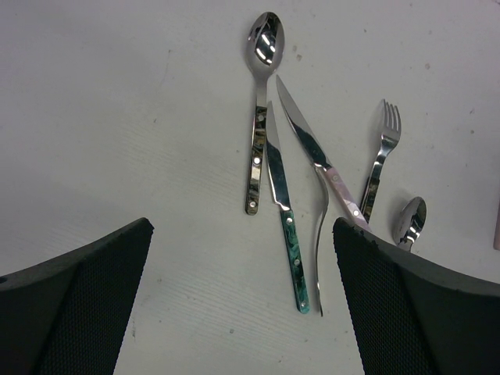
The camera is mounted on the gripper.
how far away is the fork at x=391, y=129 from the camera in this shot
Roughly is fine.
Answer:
about 0.35 m
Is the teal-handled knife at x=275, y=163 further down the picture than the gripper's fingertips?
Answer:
no
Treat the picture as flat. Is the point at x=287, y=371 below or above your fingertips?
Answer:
below
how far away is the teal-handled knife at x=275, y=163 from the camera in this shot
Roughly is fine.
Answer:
about 0.33 m
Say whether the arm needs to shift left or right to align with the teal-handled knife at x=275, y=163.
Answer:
right
